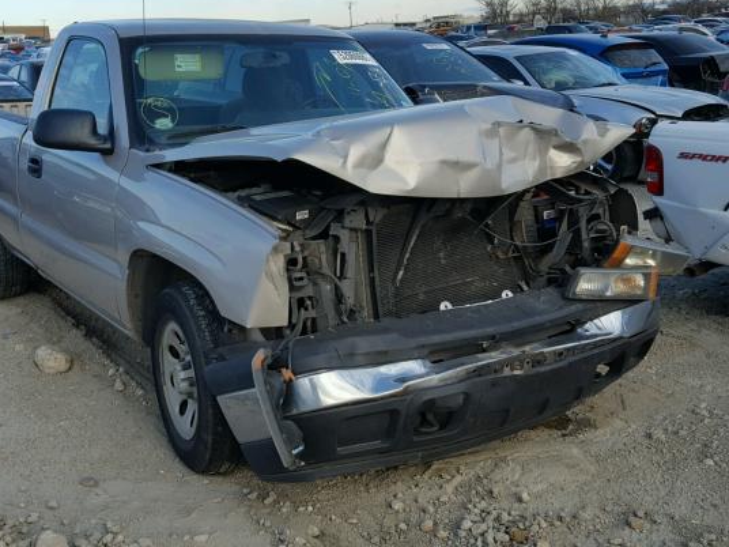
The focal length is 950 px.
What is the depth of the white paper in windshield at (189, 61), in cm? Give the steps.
Endpoints: (173, 62), (202, 62)
Physical span ≈ 14.5 cm
Span in the image = 202 − 173 = 29 px
Depth = focal length × physical span ÷ span in the image = 950 × 14.5 ÷ 29 = 475.0 cm
